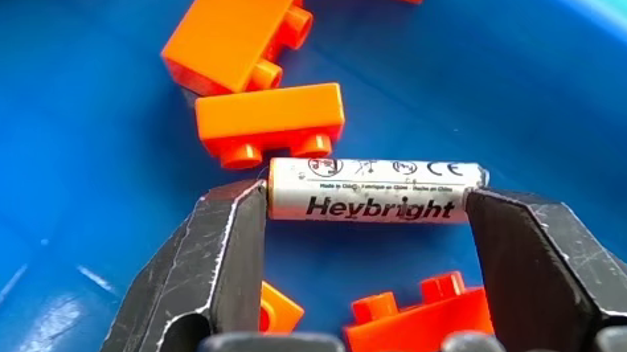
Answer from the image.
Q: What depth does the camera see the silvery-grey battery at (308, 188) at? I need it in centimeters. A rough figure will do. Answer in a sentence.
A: The z-distance from the camera to the silvery-grey battery at (308, 188) is 11 centimeters.
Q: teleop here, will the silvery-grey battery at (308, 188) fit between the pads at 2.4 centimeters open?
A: yes
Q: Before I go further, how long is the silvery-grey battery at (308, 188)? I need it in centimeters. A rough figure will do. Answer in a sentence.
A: In the real world, the longest dimension of the silvery-grey battery at (308, 188) is about 4 centimeters.
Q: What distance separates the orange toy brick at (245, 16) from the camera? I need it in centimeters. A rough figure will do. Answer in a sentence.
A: The orange toy brick at (245, 16) has a depth from the camera of 12 centimeters.
